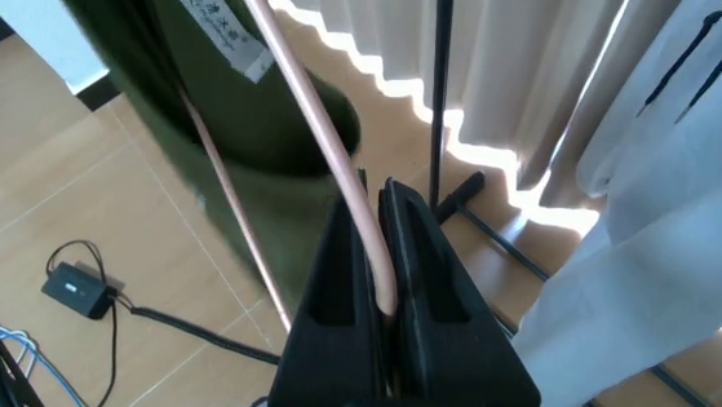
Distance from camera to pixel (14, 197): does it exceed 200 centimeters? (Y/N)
N

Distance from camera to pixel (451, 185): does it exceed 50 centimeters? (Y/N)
Y

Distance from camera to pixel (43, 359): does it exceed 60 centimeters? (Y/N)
Y

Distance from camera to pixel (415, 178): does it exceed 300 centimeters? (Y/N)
N

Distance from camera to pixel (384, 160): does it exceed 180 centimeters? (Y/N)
N

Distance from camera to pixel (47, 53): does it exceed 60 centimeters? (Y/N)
Y

